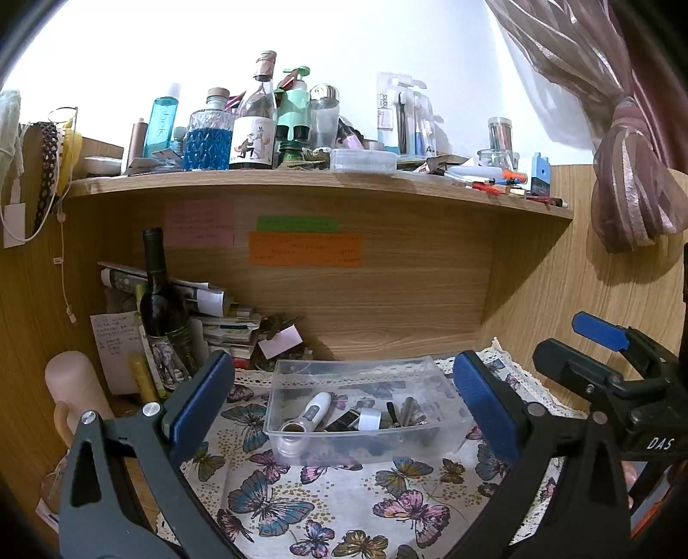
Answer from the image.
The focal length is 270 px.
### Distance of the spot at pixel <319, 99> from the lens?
31.1 centimeters

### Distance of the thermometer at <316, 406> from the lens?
36.1 centimeters

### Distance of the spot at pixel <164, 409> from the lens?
6.2 centimeters

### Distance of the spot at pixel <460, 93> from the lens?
44.6 centimeters

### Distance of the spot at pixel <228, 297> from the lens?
45.8 centimeters

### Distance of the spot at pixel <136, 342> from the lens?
30.7 centimeters

